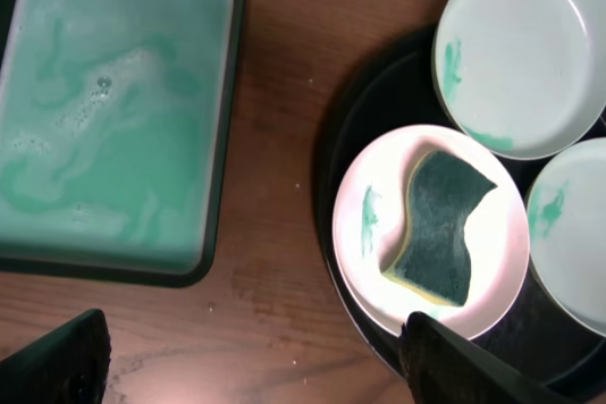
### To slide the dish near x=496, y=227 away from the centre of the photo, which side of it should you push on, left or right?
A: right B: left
B

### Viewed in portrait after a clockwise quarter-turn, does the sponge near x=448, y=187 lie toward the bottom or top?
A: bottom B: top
A

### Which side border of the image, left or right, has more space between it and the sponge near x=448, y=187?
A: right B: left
B

